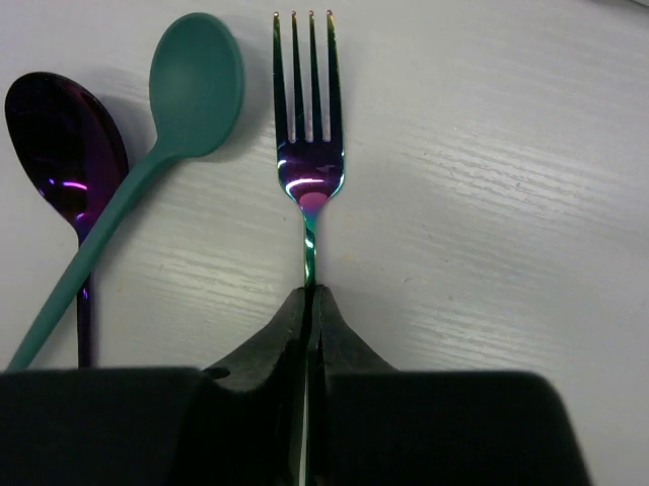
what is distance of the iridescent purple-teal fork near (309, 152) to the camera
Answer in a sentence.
The distance from the camera to the iridescent purple-teal fork near (309, 152) comes out to 142 millimeters.
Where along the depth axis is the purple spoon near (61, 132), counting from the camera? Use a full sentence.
The distance from the camera to the purple spoon near (61, 132) comes out to 130 millimeters.
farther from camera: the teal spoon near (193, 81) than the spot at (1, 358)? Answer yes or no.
no
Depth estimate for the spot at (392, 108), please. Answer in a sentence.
Measured from the camera, the spot at (392, 108) is 142 millimeters away.
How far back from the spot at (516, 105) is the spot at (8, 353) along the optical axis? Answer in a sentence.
Relative to the spot at (516, 105), the spot at (8, 353) is further back by 26 millimeters.
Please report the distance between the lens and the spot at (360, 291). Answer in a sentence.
The z-distance from the camera to the spot at (360, 291) is 153 millimeters.
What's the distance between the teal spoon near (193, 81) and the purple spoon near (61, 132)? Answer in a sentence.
As the crow flies, the teal spoon near (193, 81) to the purple spoon near (61, 132) is 46 millimeters.
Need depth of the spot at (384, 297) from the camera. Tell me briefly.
The spot at (384, 297) is at a depth of 153 millimeters.
